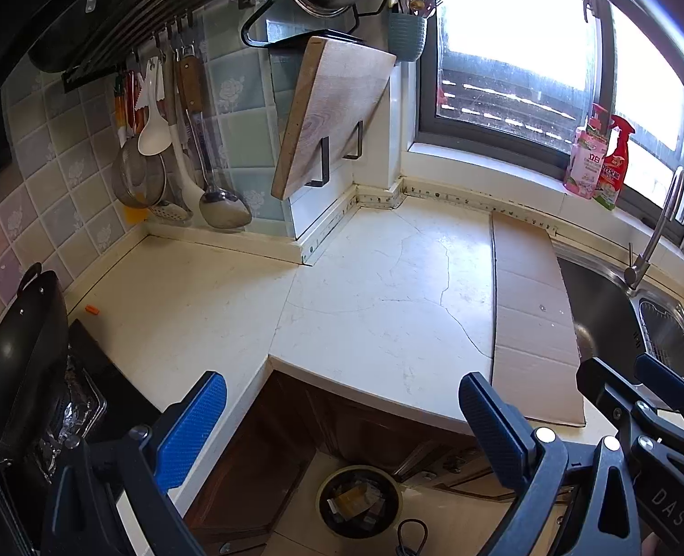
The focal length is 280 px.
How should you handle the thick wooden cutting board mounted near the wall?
I should grip it firmly and lift it slowly, keeping it clear of the hanging utensils next to it.
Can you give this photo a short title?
Kitchen corner with cracked countertop
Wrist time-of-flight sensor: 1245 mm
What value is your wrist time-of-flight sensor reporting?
My wrist time-of-flight sensor is reporting 1245 mm.
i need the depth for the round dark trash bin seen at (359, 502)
0.633 meters, roughly.
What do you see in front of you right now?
I see a kitchen corner with a pale, cracked countertop, hanging utensils, a wok on the left, a sink by the window on the right, and my gripper jaws in the foreground.
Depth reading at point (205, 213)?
That's 0.457 meters.
